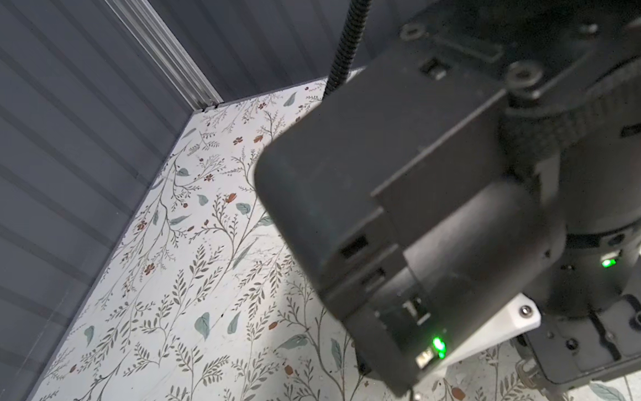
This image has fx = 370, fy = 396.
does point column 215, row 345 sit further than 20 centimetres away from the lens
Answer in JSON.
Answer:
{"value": true}
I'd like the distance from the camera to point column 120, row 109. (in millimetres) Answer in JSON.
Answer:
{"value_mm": 677}
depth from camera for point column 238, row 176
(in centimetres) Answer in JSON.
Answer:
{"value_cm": 55.8}
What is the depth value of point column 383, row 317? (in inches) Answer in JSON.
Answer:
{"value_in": 2.9}
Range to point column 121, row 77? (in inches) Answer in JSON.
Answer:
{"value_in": 27.2}
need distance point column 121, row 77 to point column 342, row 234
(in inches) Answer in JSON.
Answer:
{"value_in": 28.2}
